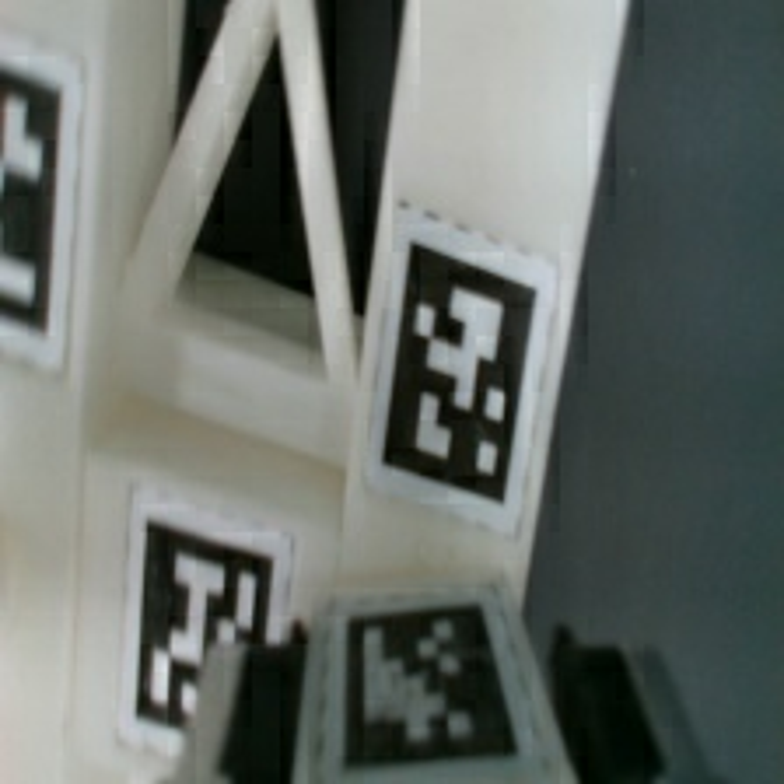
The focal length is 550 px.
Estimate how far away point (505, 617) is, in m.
0.074
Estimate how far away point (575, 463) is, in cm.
19.2
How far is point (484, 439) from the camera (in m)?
0.089
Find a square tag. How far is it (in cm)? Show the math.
Pixel: (201, 579)
Edge pixels: (129, 619), (286, 628)
Size in pixels = √((286 − 129)² + (628 − 619)²) = 157 px
True size ≈ 2.6 cm
Depth = focal length × true size / size in pixels = 550 × 2.6 / 157 = 9.1 cm
